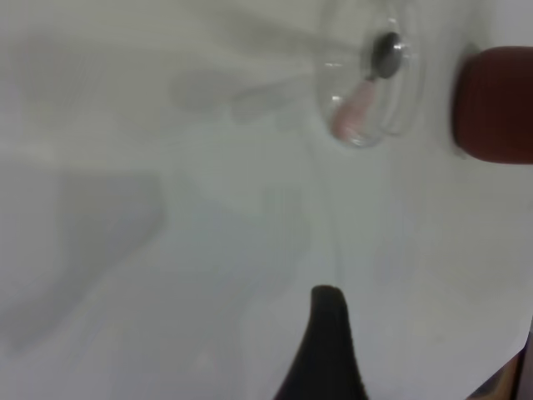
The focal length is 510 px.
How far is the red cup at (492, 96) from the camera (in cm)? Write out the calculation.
True size ≈ 8.8 cm
Endpoints: (492, 48), (492, 162)
Size in the image = 162 - 48 = 114 px
Distance from the camera = focal length * true size / size in the image = 510 * 8.8 / 114 = 39.4 cm
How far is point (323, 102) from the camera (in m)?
0.27
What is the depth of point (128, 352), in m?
0.19
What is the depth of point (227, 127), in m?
0.21
